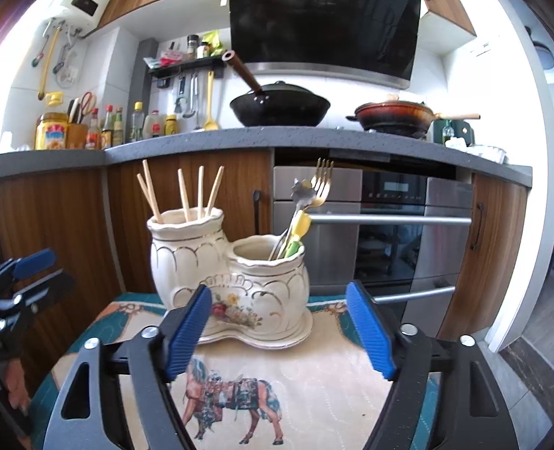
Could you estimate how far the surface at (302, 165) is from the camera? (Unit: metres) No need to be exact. 0.49
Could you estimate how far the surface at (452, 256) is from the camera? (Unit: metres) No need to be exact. 0.51
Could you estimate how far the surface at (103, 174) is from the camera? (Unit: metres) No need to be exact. 0.47
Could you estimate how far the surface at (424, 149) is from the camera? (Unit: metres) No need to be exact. 0.43
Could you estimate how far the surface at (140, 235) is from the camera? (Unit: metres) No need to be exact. 0.52
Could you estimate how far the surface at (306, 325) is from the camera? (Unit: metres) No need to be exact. 0.24
